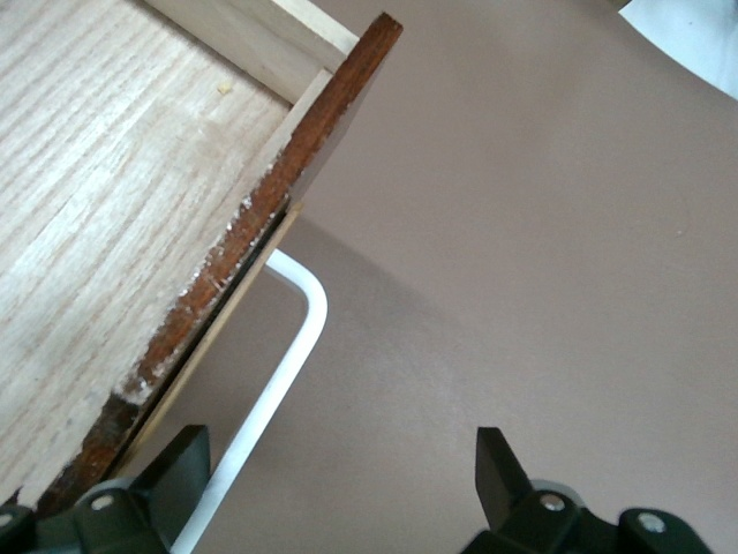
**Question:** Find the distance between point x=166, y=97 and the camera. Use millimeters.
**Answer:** 219

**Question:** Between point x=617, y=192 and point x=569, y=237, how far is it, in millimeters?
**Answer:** 78

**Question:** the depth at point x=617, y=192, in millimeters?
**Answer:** 427

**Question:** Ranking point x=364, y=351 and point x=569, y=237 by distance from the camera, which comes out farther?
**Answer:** point x=569, y=237

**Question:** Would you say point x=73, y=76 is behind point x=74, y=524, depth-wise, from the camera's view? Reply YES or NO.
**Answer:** YES

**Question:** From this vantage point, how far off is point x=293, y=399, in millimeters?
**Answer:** 310

